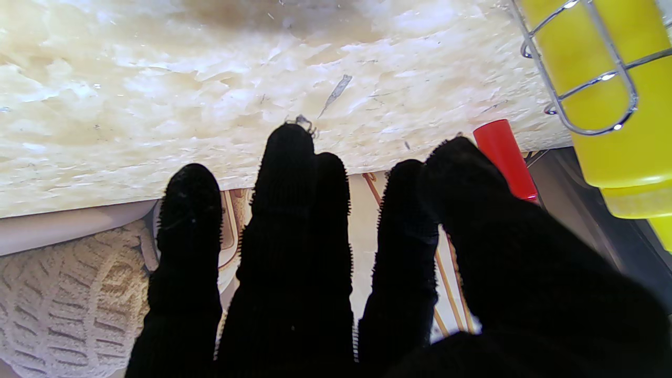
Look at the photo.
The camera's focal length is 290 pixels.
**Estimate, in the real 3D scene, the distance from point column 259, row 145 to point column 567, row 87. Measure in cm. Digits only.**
24.9

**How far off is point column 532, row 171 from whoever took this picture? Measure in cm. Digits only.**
70.5

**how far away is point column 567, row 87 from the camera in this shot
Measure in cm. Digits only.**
13.9

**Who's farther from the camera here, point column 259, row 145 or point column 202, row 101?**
point column 259, row 145

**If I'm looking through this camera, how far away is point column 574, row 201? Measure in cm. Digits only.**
66.5

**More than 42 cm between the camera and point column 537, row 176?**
yes

